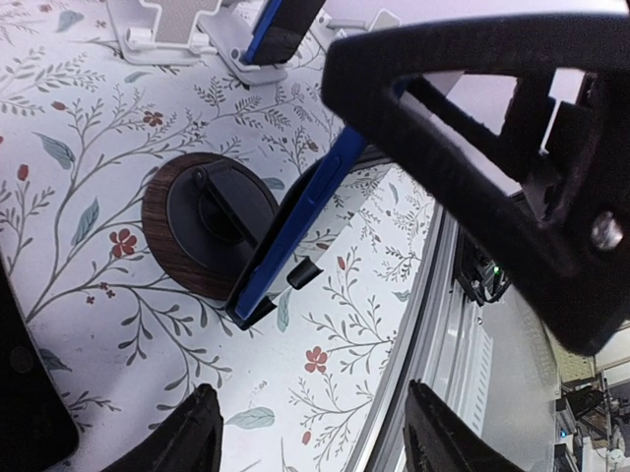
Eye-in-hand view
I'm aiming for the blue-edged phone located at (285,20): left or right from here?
It's left for the blue-edged phone located at (285,20).
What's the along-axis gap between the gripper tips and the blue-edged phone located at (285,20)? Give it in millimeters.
221 mm ahead.
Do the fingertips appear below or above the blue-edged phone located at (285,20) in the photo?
The fingertips appear below the blue-edged phone located at (285,20) in the photo.
